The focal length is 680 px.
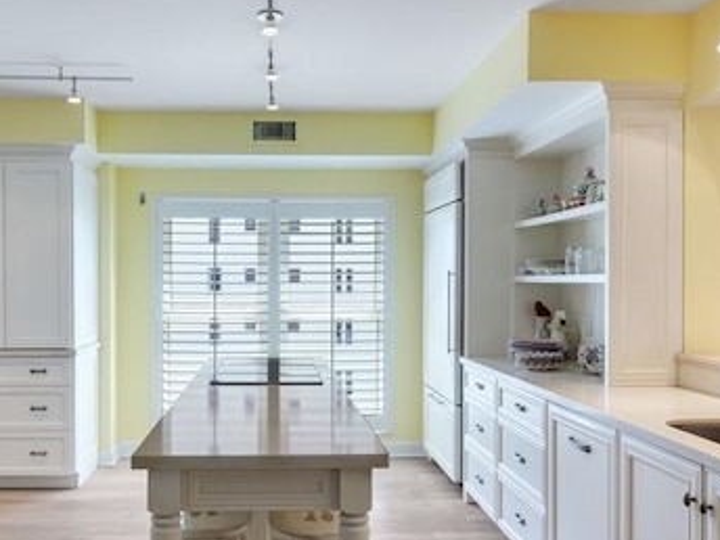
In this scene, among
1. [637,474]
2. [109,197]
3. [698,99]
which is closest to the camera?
[637,474]

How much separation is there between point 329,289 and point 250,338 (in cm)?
74

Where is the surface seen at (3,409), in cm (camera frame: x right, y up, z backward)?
(-240, -93, -433)

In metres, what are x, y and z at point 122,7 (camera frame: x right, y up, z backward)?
(-1.06, 1.17, -3.00)

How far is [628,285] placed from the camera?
3228mm

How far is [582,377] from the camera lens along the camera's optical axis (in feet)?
11.6

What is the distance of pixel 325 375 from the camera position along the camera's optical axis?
328 cm

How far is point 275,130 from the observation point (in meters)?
4.88

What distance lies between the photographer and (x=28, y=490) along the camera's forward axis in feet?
14.2

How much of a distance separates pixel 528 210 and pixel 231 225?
89.4 inches

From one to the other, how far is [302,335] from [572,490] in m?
2.93

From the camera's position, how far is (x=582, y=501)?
9.03 ft

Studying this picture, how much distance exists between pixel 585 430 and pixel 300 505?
1451 millimetres

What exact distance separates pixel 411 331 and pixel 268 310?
1165mm

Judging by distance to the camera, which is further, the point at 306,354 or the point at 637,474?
the point at 306,354

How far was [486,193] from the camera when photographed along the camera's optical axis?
446 cm

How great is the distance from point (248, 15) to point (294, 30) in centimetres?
27

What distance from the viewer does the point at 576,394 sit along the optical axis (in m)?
3.02

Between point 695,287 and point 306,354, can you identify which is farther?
point 306,354

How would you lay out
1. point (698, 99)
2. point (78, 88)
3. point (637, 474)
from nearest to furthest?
point (637, 474) < point (698, 99) < point (78, 88)

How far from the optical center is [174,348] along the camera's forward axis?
531 centimetres

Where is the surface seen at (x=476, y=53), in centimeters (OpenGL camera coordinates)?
(60, 115, -374)

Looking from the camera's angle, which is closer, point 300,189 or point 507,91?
point 507,91
